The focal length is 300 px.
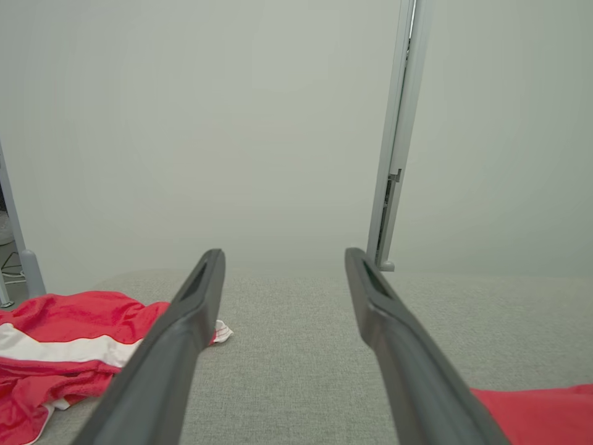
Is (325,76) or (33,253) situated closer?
(325,76)

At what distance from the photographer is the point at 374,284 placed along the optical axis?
9.1 cm

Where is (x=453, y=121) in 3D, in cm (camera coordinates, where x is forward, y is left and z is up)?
(76.2, -39.0, 25.2)

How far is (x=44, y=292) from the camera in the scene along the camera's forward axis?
85.7 cm

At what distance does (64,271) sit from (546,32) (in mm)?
1409

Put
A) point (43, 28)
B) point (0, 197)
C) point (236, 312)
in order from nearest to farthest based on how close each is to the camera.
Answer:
point (236, 312), point (43, 28), point (0, 197)

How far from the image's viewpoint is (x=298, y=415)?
0.787 feet

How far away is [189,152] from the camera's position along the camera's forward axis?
76.0 cm

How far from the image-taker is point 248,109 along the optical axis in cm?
73.6

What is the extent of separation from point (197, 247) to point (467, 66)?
2.697 feet

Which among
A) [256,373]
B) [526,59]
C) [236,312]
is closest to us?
[256,373]

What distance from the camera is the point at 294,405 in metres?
0.250

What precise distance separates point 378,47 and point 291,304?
629 millimetres

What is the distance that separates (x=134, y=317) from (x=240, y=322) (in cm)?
12.2

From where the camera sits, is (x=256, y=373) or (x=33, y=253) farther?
(x=33, y=253)

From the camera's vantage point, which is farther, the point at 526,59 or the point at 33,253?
the point at 33,253

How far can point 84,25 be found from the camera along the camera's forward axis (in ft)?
2.166

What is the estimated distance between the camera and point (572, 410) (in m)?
0.211

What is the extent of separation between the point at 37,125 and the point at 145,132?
0.267 metres

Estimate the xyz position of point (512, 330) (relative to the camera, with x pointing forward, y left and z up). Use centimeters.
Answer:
(35.9, -26.3, -13.1)

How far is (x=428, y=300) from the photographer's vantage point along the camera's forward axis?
1.382 feet

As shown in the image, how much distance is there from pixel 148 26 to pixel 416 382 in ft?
2.785

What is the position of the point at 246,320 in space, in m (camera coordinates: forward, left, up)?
(0.362, 0.061, -0.120)
